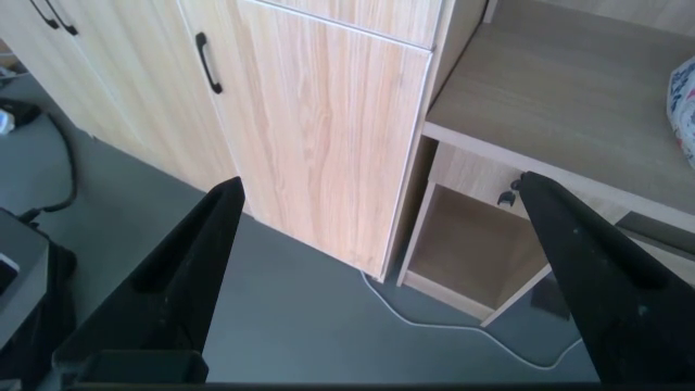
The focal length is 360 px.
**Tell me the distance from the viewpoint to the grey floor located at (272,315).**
104.9 centimetres

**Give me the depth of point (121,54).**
78.0 centimetres

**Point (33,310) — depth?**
94.0 centimetres

